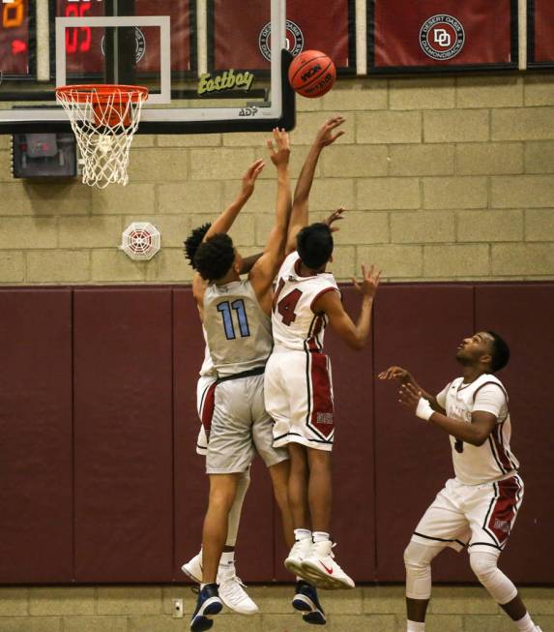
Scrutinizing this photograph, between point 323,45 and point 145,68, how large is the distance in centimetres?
321

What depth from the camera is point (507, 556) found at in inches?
713

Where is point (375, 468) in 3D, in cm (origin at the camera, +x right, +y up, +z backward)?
(75, -116, -1812)

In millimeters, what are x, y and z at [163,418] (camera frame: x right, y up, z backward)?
(-861, -780, -18203)

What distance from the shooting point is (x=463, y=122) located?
60.2 ft

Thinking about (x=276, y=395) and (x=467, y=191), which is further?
(x=467, y=191)

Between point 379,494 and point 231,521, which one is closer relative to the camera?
point 231,521

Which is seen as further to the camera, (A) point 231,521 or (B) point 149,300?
(B) point 149,300

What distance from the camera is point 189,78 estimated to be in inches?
608

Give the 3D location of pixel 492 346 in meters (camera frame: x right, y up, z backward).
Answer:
(1.39, -0.20, -15.36)

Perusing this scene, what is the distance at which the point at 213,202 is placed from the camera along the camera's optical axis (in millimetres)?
18422

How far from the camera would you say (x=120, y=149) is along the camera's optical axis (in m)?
17.0

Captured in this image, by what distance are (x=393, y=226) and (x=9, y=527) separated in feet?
12.3

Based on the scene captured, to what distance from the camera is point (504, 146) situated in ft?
60.2

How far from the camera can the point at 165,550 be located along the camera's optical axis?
18281mm

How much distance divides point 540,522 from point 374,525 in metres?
1.26

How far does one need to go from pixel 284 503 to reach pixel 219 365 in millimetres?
956

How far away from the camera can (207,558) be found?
543 inches

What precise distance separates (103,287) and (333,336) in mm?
1799

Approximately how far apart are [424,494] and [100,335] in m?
2.75

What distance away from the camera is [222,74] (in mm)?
15359
